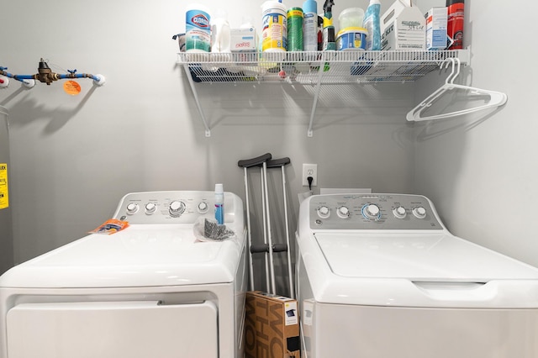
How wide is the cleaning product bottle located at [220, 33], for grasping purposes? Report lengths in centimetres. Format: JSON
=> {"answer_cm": 7.6}
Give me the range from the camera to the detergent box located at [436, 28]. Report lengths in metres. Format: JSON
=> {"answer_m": 1.263}
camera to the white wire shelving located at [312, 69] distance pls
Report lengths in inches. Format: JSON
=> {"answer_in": 56.2}
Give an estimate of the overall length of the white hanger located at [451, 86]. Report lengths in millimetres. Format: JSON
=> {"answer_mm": 419}
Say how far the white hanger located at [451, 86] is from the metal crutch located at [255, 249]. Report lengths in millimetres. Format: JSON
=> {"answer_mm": 1097}
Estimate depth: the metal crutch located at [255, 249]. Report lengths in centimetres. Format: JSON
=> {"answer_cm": 155.0}
